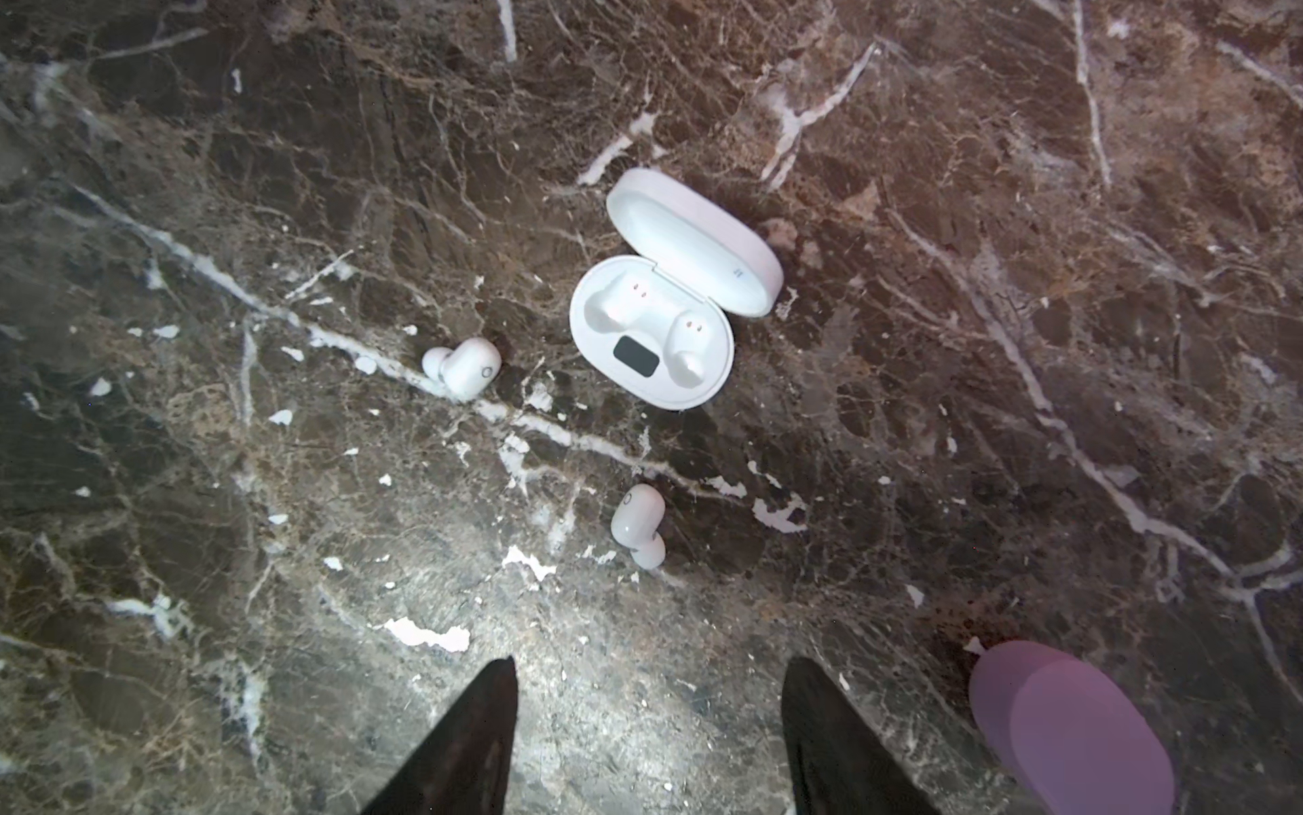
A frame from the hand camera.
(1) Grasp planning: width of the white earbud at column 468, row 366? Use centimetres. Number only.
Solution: 2.0
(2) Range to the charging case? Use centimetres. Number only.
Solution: 15.8
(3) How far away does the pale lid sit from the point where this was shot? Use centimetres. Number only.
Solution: 13.2
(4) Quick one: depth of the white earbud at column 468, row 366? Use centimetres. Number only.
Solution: 16.1
